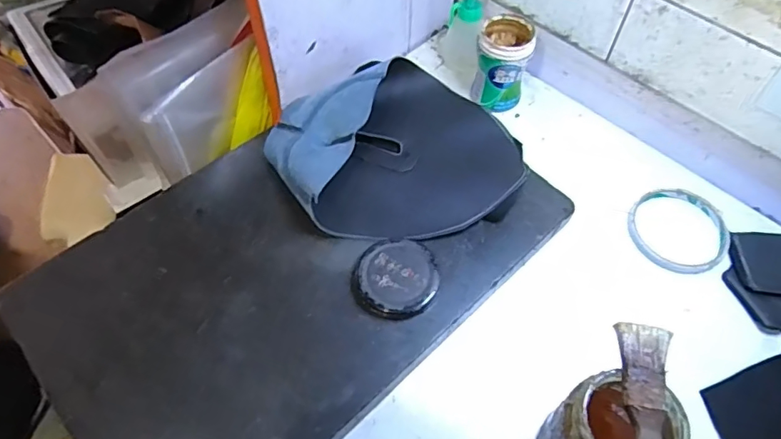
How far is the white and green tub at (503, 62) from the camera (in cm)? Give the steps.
Edges: (515, 15), (487, 109)
Real size ≈ 9.7 cm
Size in the image = √((515 - 487)² + (109 - 15)²) = 98 px
Focal length ≈ 530 px
Distance from the camera = focal length · real size / size in the image = 530 · 9.7 / 98 = 52.5 cm
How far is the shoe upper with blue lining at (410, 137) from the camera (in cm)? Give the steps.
Edges: (263, 151), (521, 151)
Real size ≈ 22.2 cm
Size in the image = 521 - 263 = 258 px
Distance from the camera = focal length · real size / size in the image = 530 · 22.2 / 258 = 45.6 cm
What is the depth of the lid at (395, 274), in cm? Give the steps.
Edges: (350, 280), (440, 280)
Real size ≈ 6.9 cm
Size in the image = 440 - 350 = 90 px
Distance from the camera = focal length · real size / size in the image = 530 · 6.9 / 90 = 40.6 cm
